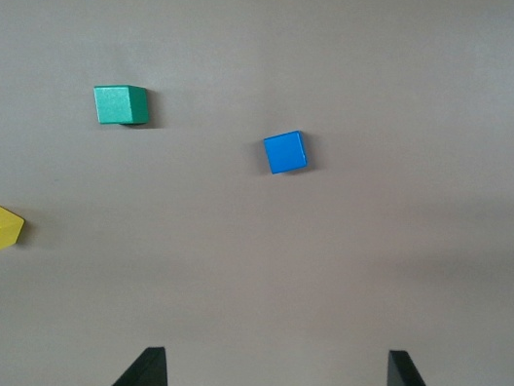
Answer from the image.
Depth estimate for the yellow cube near (x=6, y=223), please. I need it in millimetres. Answer in a sentence. Answer: The yellow cube near (x=6, y=223) has a depth from the camera of 572 millimetres.
Would the blue block near (x=285, y=148) make it through a 20 millimetres-wide passage? (yes/no) Answer: no
Could you estimate how far the blue block near (x=285, y=148) is from the camera (millimetres)? Answer in a sentence. Answer: In camera coordinates, the blue block near (x=285, y=148) has a depth of 511 millimetres.
